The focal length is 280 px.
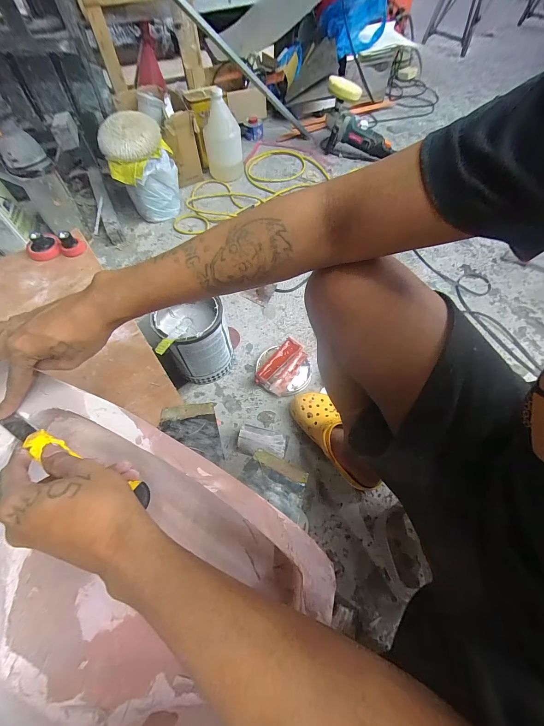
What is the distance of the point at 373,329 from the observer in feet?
0.956

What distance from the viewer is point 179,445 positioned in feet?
0.940

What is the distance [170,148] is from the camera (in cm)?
99.7

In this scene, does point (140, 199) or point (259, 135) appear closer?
point (140, 199)

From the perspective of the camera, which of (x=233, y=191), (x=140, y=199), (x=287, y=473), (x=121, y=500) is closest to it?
(x=121, y=500)

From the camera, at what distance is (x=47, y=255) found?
602 millimetres

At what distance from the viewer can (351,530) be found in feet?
1.951

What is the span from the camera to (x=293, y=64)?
130.0 cm

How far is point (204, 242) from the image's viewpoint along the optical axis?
26.9cm

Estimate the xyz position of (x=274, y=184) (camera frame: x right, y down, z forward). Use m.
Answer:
(0.009, -0.760, 1.187)

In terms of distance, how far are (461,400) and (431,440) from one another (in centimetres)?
5.7

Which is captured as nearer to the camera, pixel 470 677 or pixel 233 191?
pixel 470 677

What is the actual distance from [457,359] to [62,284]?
2.330 feet

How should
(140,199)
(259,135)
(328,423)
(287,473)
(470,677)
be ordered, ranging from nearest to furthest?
(470,677), (287,473), (328,423), (140,199), (259,135)

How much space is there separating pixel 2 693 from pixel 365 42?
2316mm

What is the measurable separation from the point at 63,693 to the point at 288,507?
26.7cm

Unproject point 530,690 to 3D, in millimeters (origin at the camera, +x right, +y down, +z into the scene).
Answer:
(210, 265, 226)

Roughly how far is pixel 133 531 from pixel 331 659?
0.478ft

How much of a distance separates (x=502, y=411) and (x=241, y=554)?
0.319 m

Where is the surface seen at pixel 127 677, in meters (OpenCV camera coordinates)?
(-0.133, 0.291, 0.258)

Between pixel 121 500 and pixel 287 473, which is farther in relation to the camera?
pixel 287 473

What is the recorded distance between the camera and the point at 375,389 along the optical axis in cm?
33.2

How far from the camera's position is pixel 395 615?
51.8 cm
